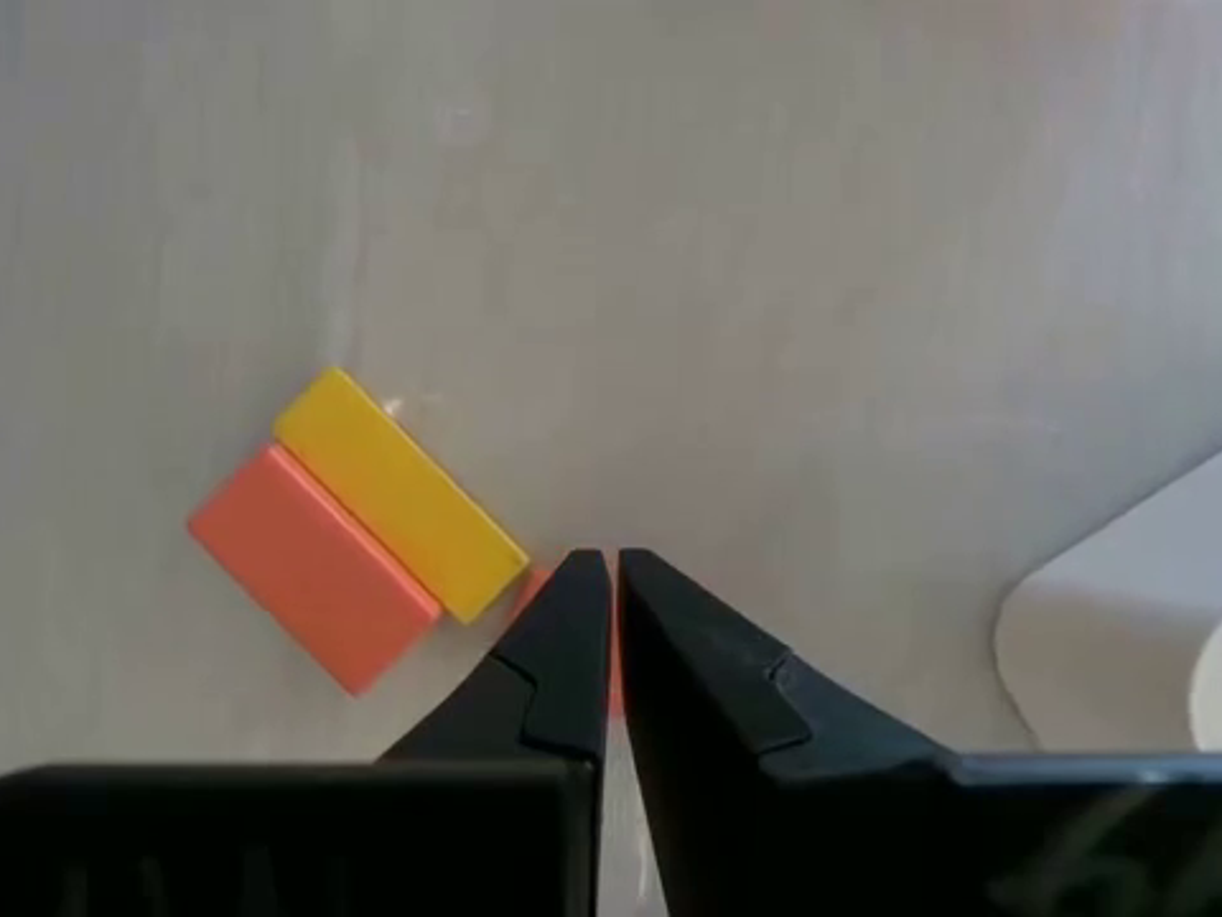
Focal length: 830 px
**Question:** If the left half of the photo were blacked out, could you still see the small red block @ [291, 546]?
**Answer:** no

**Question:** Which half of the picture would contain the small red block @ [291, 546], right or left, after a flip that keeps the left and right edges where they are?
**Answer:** left

